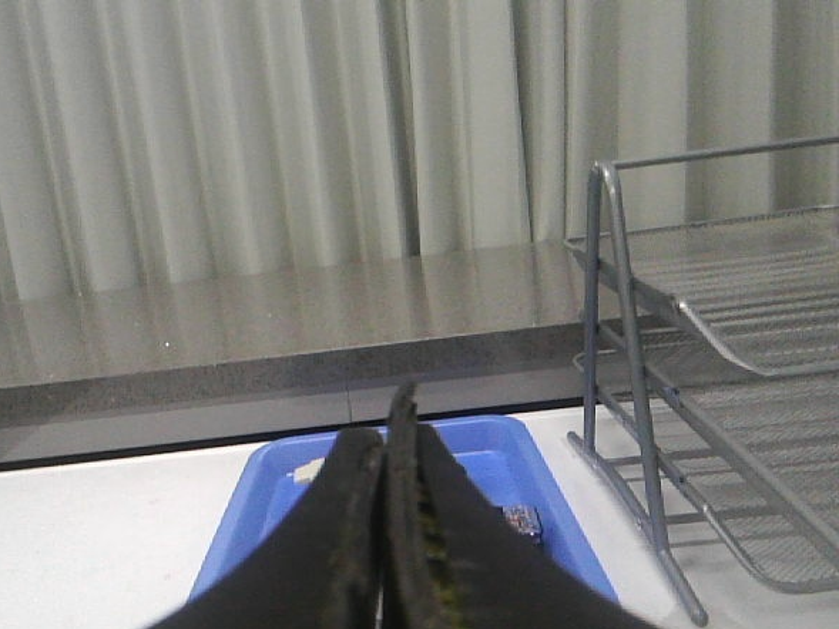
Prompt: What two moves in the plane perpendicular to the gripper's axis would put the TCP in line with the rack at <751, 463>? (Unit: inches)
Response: It's 7.0 in to the right and 4.5 in down.

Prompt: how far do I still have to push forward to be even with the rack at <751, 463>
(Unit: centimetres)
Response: Something like 19.4 cm.

